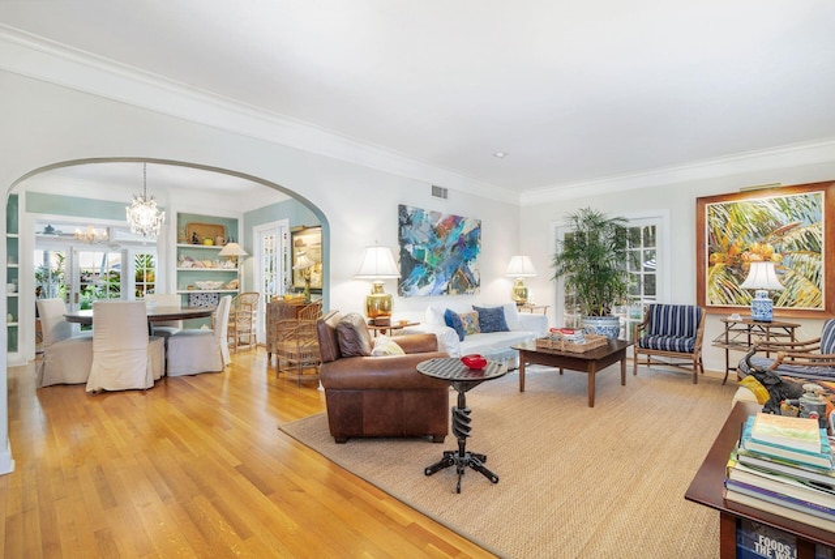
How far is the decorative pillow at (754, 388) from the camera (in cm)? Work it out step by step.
Edge pixels: (743, 377), (768, 401)
True size: about 22.9 cm
Size in the image = sqrt((768 - 743)^2 + (401 - 377)^2) = 35 px
Focal length: about 390 px
Depth = focal length * true size / size in the image = 390 * 22.9 / 35 = 255.2 cm
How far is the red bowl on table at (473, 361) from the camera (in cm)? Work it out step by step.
Edge pixels: (461, 361), (487, 361)
True size: about 16.2 cm
Size in the image = 487 - 461 = 26 px
Depth = focal length * true size / size in the image = 390 * 16.2 / 26 = 243.0 cm
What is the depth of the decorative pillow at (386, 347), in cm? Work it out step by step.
Edge pixels: (370, 354), (405, 354)
True size: about 28.4 cm
Size in the image = 405 - 370 = 35 px
Depth = focal length * true size / size in the image = 390 * 28.4 / 35 = 316.5 cm
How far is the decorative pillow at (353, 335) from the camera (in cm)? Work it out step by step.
Edge pixels: (353, 312), (353, 357)
True size: about 33.6 cm
Size in the image = 357 - 312 = 45 px
Depth = focal length * true size / size in the image = 390 * 33.6 / 45 = 291.2 cm
